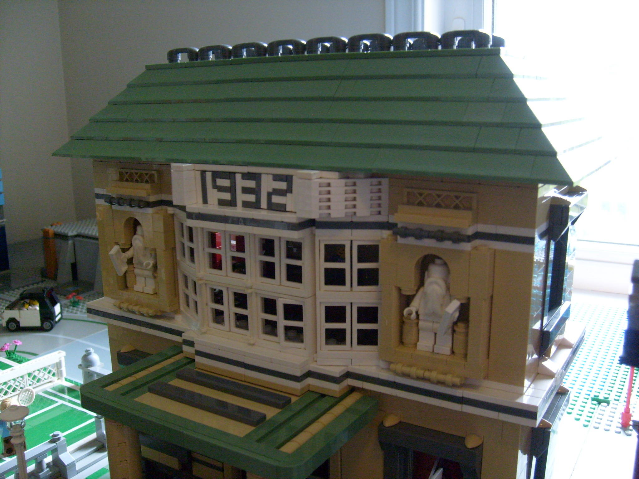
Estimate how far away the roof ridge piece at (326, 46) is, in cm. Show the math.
Edge pixels: (305, 46), (347, 43)
Physical span ≈ 2.1 cm
Span in pixels = √((347 − 305)² + (46 − 43)²) = 42 px
Focal length ≈ 650 px
Distance from the camera = focal length × physical span ÷ span in pixels = 650 × 2.1 ÷ 42 = 32.5 cm
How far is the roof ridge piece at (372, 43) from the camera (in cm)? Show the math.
Edge pixels: (347, 42), (392, 42)
Physical span ≈ 2.2 cm
Span in pixels = 392 − 347 = 45 px
Distance from the camera = focal length × physical span ÷ span in pixels = 650 × 2.2 ÷ 45 = 31.8 cm
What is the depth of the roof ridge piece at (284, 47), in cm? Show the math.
Edge pixels: (267, 48), (305, 46)
Physical span ≈ 2.0 cm
Span in pixels = √((305 − 267)² + (48 − 46)²) = 38 px
Distance from the camera = focal length × physical span ÷ span in pixels = 650 × 2.0 ÷ 38 = 34.2 cm
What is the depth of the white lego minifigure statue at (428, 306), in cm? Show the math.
Edge pixels: (441, 258), (424, 350)
Physical span ≈ 4.2 cm
Span in pixels = √((441 − 424)² + (350 − 258)²) = 94 px
Distance from the camera = focal length × physical span ÷ span in pixels = 650 × 4.2 ÷ 94 = 29.0 cm
